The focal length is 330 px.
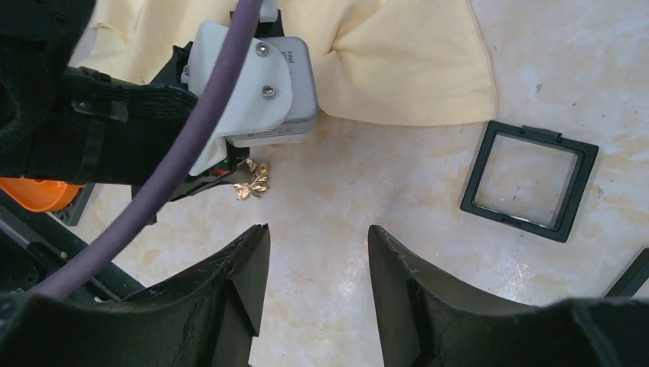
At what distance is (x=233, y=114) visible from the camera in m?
0.129

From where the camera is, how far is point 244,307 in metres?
0.102

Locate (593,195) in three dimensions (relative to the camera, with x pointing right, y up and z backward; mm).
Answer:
(183, -7, -223)

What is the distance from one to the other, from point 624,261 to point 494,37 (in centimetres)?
18.2

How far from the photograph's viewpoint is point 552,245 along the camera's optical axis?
0.747ft

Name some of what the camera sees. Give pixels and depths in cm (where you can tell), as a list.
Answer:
- brooch [252, 182]
- cloth [399, 53]: 26.6 cm

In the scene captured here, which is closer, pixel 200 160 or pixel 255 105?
pixel 255 105

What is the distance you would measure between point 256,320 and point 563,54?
0.272 m

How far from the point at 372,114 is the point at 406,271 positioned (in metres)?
0.193

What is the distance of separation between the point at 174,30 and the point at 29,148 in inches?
9.27

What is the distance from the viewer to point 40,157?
140 mm

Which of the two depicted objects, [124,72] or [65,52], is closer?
[65,52]

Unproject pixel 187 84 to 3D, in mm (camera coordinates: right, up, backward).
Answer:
(-73, 54, -174)

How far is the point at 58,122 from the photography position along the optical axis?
0.139 metres

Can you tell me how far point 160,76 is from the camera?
0.625 ft

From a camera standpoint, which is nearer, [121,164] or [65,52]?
[65,52]

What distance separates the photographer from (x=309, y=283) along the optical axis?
27.9 cm

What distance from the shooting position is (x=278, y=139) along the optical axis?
0.152 m
